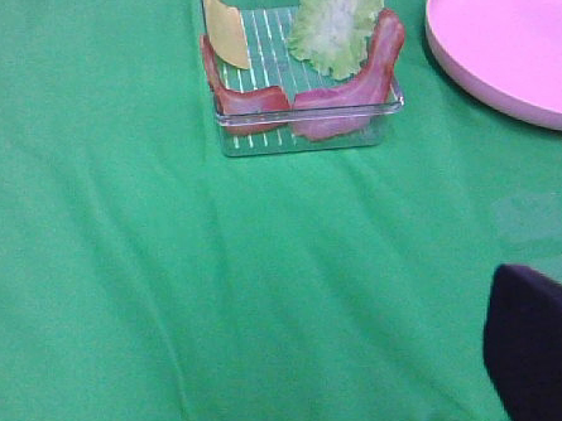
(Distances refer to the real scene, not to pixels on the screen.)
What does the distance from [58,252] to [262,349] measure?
0.146 m

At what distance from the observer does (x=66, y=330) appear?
376mm

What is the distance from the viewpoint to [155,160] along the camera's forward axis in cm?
45.3

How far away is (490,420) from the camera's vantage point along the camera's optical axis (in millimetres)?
370

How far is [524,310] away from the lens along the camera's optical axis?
0.370ft

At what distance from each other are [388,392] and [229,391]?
9.0 cm

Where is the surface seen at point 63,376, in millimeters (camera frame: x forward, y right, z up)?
(361, -124, -94)

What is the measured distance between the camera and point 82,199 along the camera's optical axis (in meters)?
0.429

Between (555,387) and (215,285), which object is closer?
(555,387)

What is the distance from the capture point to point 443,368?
385 mm

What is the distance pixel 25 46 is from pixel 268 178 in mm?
247

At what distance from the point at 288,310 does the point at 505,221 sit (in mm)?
168

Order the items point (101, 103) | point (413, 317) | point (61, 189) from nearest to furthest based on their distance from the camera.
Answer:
point (413, 317), point (61, 189), point (101, 103)

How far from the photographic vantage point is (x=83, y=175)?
17.33 inches

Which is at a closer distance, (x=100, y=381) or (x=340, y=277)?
(x=100, y=381)

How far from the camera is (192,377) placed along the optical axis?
0.368 metres

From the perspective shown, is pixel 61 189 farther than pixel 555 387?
Yes

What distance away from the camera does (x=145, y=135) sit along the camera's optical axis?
0.466 meters

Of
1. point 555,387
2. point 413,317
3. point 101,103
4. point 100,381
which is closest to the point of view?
point 555,387

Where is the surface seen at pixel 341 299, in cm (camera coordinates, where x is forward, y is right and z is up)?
(40.3, 3.8, -5.5)

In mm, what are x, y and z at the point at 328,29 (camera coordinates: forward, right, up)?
(521, 41, 153)

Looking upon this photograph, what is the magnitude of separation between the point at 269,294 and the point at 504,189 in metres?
0.191

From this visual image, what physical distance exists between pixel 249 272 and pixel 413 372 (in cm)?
11.3
